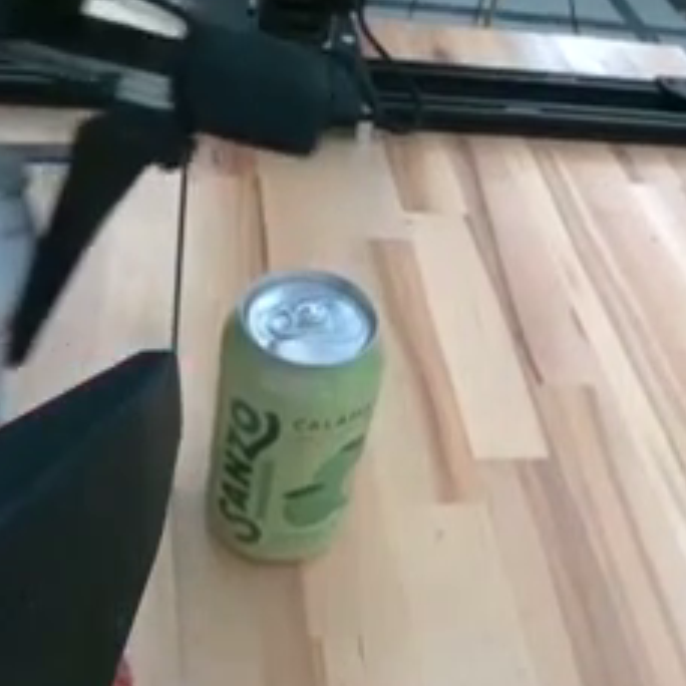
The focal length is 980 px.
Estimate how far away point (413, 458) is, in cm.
48.5
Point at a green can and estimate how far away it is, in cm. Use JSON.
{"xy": [293, 416], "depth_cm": 36.8}
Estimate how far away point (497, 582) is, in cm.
43.8
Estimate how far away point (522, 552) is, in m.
0.453
